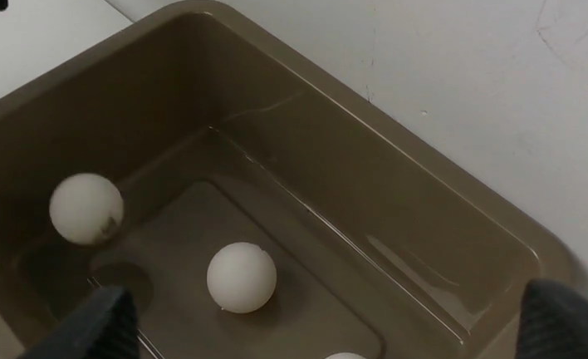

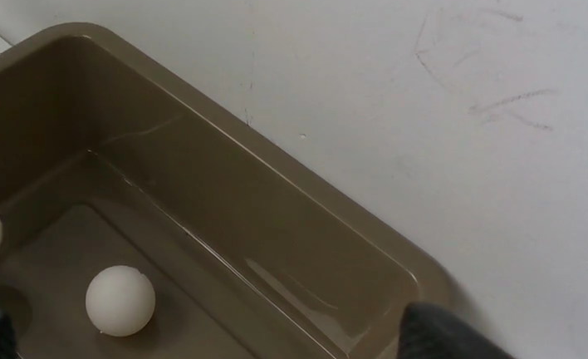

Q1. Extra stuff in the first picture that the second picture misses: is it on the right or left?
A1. Left

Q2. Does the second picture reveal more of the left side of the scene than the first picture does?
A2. No

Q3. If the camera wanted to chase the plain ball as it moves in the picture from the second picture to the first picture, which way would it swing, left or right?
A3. Right

